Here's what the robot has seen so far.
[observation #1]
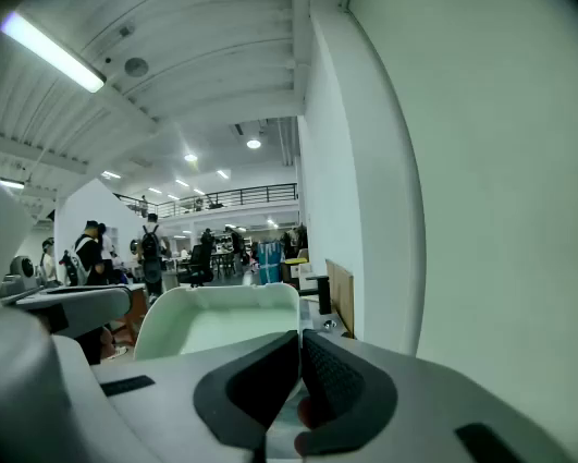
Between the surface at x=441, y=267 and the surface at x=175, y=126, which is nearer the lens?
the surface at x=441, y=267
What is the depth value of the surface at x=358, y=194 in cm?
45.7 centimeters
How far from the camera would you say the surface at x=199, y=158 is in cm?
594.0 centimeters
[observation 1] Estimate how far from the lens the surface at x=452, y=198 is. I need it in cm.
30.8 centimeters
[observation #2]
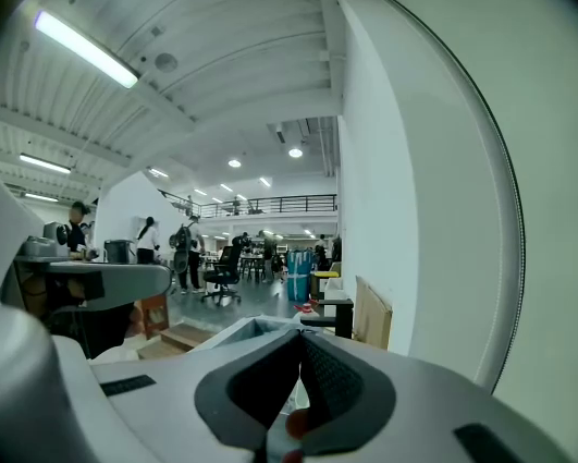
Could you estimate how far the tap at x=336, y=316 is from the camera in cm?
42.2 centimeters
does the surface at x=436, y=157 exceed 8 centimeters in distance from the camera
yes
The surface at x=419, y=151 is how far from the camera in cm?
20.3 centimeters
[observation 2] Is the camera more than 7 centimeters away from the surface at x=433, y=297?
yes
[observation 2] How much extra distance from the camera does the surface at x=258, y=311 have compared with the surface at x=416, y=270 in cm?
207.0 centimeters
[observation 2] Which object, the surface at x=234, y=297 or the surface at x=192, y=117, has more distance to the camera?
the surface at x=234, y=297
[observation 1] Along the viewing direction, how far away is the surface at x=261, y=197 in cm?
708.3 centimeters
